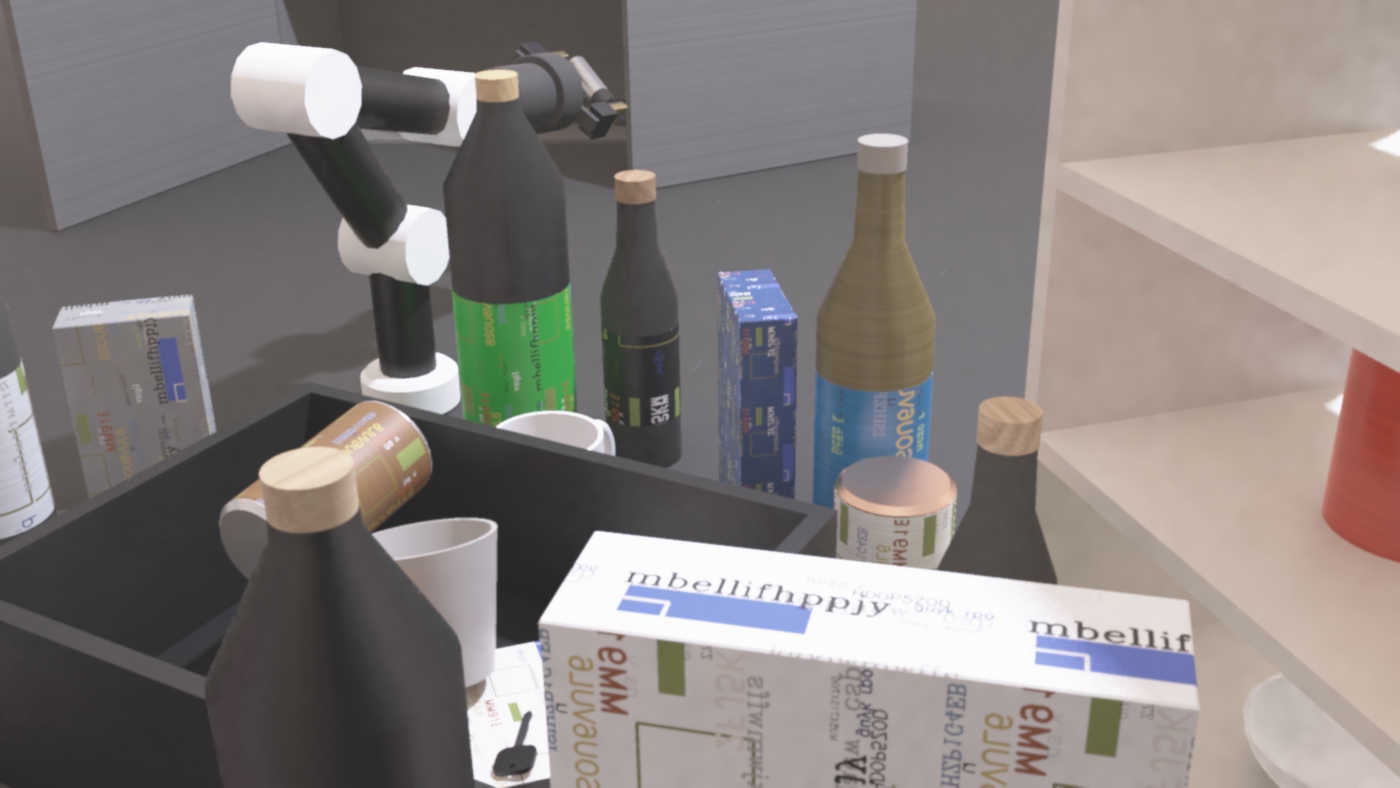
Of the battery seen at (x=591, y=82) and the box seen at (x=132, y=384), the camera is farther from the battery.
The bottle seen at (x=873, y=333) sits 89.0 cm from the camera.
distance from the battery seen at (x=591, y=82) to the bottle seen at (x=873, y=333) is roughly 63.4 cm
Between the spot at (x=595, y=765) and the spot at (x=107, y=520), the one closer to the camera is the spot at (x=595, y=765).
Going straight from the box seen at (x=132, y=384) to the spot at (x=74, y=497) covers 17.5 cm.
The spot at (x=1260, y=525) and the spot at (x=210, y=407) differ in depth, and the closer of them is the spot at (x=1260, y=525).
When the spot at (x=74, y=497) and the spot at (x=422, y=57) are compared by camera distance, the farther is the spot at (x=422, y=57).
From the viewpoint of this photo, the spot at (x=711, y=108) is 182.5 cm away.
